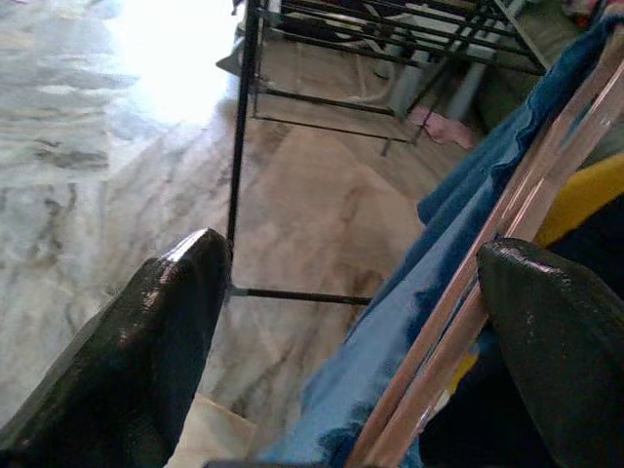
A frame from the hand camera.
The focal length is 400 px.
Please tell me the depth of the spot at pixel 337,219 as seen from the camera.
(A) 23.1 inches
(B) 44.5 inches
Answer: (B)
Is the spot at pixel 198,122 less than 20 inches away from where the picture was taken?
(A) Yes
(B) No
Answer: (B)
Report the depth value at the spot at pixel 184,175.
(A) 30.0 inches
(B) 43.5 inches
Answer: (B)
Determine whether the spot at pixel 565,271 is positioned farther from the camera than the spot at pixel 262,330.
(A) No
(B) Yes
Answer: (A)
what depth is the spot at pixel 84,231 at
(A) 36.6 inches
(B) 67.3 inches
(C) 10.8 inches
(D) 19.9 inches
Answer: (A)
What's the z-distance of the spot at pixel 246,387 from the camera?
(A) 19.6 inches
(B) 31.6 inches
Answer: (B)
